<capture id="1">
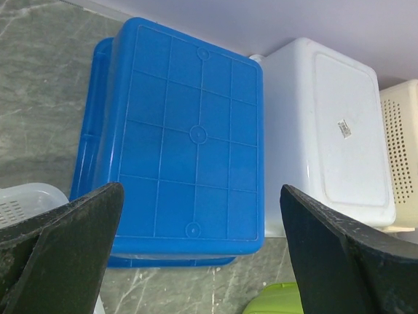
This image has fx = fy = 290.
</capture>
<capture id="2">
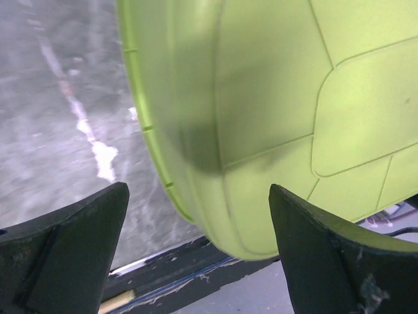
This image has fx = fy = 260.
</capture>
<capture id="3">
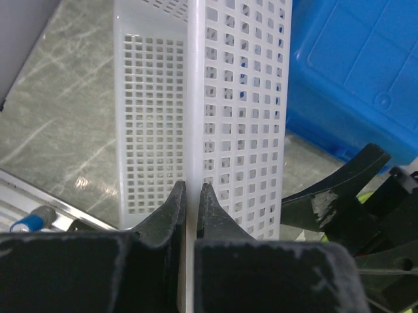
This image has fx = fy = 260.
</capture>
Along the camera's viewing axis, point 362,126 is 306 millimetres out.
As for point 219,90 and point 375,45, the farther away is point 375,45.
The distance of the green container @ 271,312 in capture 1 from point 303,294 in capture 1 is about 416 millimetres.
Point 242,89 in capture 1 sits 484 millimetres from the camera.
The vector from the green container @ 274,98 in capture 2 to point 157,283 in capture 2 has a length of 257 millimetres.
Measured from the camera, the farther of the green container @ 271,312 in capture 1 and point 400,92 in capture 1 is point 400,92 in capture 1.
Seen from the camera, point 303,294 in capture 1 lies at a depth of 117 millimetres.
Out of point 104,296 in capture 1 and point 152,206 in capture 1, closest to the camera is point 152,206 in capture 1.
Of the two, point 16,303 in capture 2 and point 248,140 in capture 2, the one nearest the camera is point 16,303 in capture 2.
